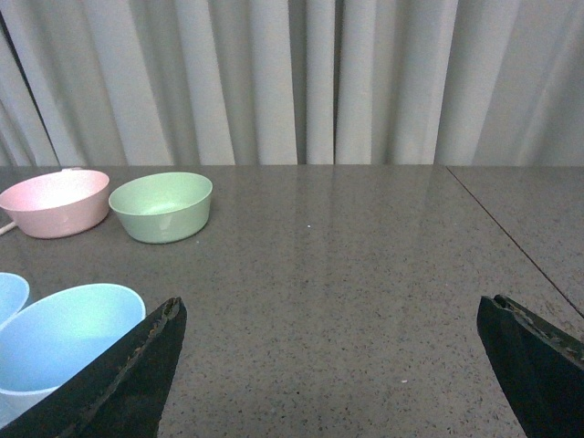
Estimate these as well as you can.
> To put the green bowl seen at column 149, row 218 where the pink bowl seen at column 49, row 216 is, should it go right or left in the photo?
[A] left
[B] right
A
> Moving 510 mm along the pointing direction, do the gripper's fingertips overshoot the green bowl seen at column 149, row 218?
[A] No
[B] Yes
B
